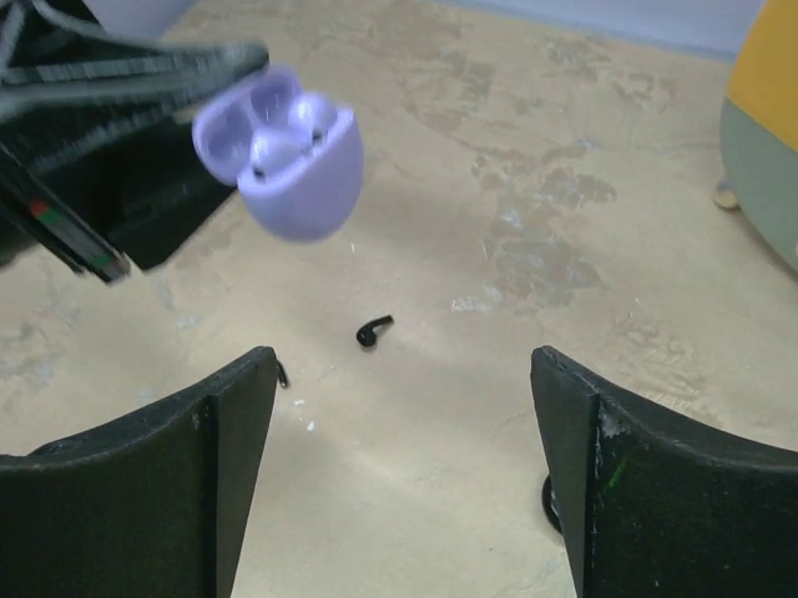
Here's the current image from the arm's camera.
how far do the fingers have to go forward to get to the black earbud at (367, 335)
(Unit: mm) 138 mm
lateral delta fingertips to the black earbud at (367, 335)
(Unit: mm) 30 mm left
